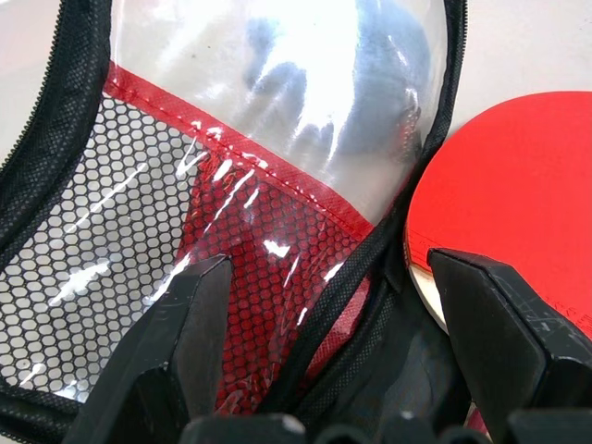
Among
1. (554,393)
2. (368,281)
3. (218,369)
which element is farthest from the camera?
(368,281)

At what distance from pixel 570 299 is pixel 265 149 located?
0.409 feet

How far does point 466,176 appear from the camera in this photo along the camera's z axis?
158 millimetres

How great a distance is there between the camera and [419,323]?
141 mm

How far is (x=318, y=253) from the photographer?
0.14 m

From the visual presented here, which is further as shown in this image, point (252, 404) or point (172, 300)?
point (252, 404)

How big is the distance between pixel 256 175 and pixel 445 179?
0.08 metres

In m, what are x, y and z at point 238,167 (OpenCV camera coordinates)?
(-0.021, -0.020, 0.132)

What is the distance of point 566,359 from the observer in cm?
5.8

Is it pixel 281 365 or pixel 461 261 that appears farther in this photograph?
pixel 281 365

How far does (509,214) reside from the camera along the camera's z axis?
0.15 meters

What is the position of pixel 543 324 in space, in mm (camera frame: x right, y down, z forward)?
(44, 18, 64)

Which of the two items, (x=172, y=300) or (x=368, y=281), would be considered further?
(x=368, y=281)

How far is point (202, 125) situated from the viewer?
132 millimetres

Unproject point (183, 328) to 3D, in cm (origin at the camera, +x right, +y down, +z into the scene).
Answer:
(-2.0, 1.9, 6.5)

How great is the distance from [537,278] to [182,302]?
5.13 inches

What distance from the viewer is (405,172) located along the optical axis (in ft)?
0.58

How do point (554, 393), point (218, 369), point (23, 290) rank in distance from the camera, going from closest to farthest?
point (554, 393) < point (218, 369) < point (23, 290)

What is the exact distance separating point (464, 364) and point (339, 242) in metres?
0.07

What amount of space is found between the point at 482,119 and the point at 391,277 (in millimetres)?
90

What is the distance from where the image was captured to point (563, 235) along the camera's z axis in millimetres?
141

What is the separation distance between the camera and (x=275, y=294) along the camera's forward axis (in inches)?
5.13

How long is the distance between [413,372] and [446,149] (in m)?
0.10
